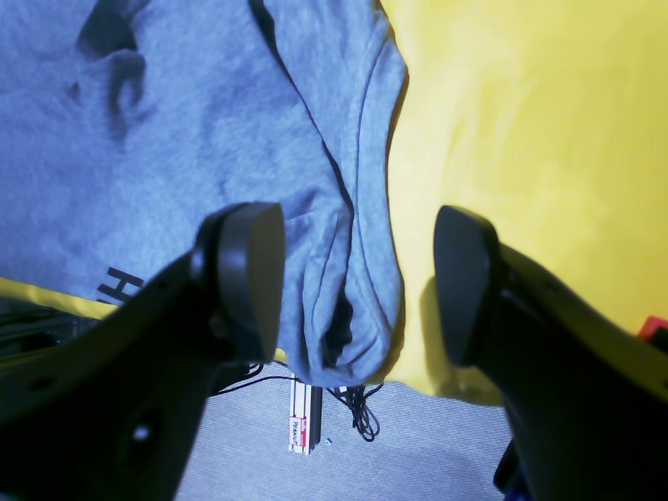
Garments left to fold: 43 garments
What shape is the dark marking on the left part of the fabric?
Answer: The marking is shaped like a capital letter H.
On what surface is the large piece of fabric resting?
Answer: A flat yellow surface.
Which sits in front relative to the camera, the spot at pixel (389, 25) or the spot at pixel (162, 161)?
Answer: the spot at pixel (389, 25)
the spot at pixel (375, 181) or the lettering at (120, 284) nearer to camera
Answer: the spot at pixel (375, 181)
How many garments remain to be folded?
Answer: 43 garments.
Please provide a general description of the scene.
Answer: A crumpled blue-grey cloth garment lies across a bright yellow surface, with two dark gripper fingers in the foreground. Beyond the edge of the surface, a speckled grey floor is visible with black cables and a narrow white and black item bearing a red and white label. Part of a red object appears at the right edge.
How far away does the spot at pixel (318, 316) sit from the point where this was shot? (in m) A rough figure will do.
Answer: about 0.23 m
Determine the additional camera distance of the spot at pixel (140, 240) over the spot at pixel (416, 87). (in m) A rough figure will do.
Answer: about 0.07 m
